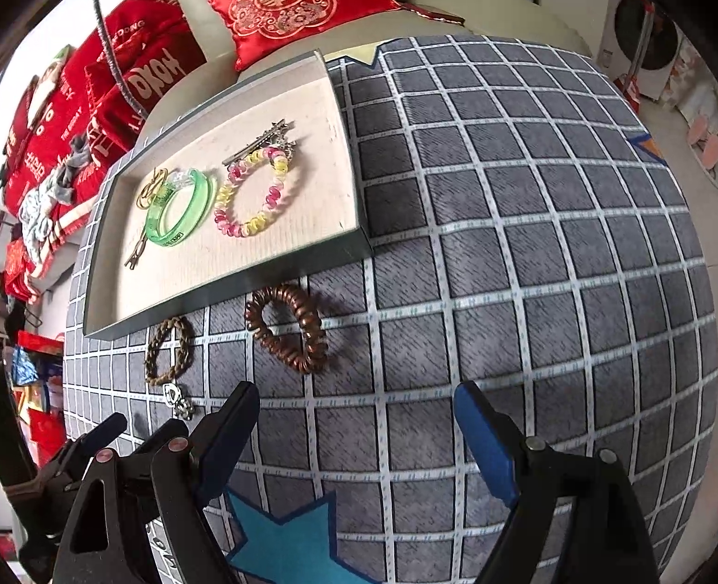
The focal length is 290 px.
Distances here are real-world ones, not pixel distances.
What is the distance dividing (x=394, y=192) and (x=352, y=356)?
0.101 metres

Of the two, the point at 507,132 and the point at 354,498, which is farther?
the point at 507,132

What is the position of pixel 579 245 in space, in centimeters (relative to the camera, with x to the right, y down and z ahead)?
(12.9, -3.0, 13.1)

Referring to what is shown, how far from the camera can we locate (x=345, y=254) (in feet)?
0.493

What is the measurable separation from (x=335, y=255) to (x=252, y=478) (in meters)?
0.146

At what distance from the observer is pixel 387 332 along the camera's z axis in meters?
0.148

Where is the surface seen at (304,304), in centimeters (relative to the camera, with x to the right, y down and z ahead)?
(-2.8, 0.6, 14.5)

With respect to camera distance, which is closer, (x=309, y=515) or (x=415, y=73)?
(x=309, y=515)

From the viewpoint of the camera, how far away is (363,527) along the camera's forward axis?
121mm

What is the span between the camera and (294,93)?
0.222 metres

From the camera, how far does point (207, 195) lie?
20.8 cm

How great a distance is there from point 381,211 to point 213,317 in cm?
13.1

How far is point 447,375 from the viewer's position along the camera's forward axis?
134mm

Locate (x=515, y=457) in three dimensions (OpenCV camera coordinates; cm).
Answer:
(4.4, 4.5, 6.1)

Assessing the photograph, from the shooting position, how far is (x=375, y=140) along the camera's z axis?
0.183 meters

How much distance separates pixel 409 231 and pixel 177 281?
0.177m

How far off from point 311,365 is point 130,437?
0.714 feet

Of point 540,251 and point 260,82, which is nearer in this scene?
point 540,251

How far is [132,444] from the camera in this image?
0.176m

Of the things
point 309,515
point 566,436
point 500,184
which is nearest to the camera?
point 566,436

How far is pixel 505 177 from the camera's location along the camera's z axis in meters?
0.152

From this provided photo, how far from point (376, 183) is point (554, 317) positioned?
0.432ft

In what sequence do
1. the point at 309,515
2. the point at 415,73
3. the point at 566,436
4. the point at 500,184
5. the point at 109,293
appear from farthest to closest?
the point at 109,293, the point at 415,73, the point at 500,184, the point at 309,515, the point at 566,436
